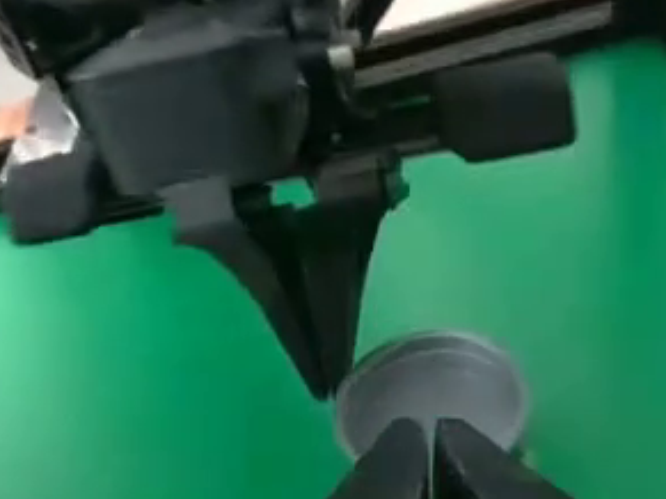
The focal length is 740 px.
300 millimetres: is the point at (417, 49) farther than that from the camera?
yes
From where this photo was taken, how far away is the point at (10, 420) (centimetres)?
36.4 centimetres
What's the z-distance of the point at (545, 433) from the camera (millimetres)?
285 millimetres
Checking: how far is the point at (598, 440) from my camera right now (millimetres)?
276 millimetres
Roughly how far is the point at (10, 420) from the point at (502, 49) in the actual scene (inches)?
14.6 inches
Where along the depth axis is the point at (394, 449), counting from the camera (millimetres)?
90 millimetres
